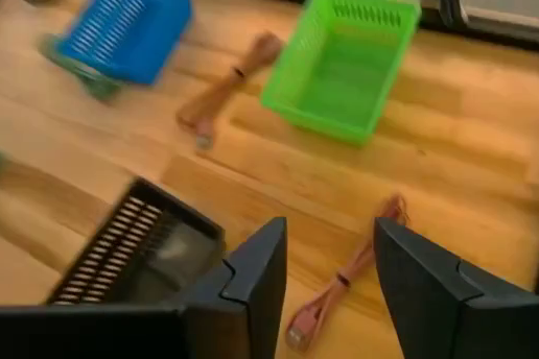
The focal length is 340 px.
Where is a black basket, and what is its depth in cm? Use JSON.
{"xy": [121, 271], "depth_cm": 34.4}
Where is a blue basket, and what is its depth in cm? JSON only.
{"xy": [121, 40], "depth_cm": 45.9}
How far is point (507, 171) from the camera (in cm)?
32.2
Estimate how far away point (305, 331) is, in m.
0.303
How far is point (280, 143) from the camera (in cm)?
37.5
